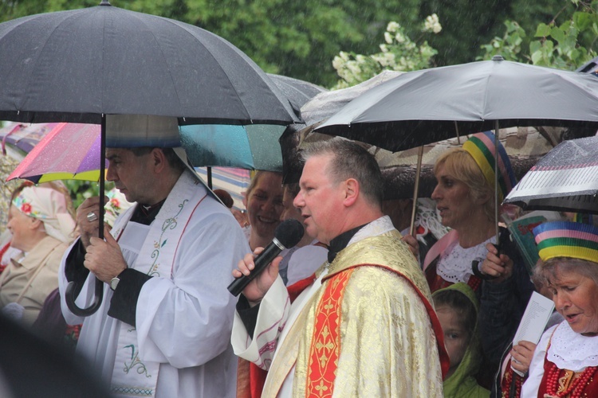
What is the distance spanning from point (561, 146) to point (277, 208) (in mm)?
4825

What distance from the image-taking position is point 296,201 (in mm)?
7750

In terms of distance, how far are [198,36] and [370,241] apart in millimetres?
1299

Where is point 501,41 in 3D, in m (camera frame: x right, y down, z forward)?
(1.94, -1.52, 17.22)

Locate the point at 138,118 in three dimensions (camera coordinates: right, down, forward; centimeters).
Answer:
(-79, -40, 884)

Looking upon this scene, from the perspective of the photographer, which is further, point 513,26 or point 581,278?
point 513,26

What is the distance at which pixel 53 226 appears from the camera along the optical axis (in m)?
14.7

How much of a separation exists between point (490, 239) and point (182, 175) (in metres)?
2.01

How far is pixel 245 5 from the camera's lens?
28547mm

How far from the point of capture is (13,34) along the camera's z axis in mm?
7539

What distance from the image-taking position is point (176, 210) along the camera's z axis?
878 centimetres

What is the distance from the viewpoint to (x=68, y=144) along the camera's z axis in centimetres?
1120

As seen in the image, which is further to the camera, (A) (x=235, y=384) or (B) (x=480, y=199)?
(B) (x=480, y=199)

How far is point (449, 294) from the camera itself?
32.0 feet

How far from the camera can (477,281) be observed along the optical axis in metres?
9.94

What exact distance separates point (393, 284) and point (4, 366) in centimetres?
417

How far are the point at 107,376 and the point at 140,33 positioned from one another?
176 centimetres

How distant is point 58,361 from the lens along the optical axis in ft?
9.57

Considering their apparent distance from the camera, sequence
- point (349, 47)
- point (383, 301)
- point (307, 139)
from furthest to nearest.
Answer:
point (349, 47)
point (307, 139)
point (383, 301)

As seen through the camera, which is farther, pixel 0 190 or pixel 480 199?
pixel 0 190

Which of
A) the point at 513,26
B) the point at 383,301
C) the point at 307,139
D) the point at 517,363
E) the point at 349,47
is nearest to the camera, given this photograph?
the point at 383,301

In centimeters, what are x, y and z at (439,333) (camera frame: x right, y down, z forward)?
(57, 55, 731)

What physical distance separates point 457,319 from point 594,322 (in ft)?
6.66
